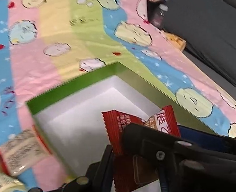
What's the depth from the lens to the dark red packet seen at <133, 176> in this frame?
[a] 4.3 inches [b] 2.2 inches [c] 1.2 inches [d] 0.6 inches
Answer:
a
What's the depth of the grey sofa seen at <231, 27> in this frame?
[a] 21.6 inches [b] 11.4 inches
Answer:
a
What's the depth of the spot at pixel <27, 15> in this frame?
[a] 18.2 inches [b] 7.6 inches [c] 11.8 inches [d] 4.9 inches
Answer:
a
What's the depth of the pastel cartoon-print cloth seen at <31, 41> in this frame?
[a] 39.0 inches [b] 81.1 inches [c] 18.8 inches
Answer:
c
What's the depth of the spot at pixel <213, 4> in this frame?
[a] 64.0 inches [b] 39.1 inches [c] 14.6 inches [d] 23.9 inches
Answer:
d
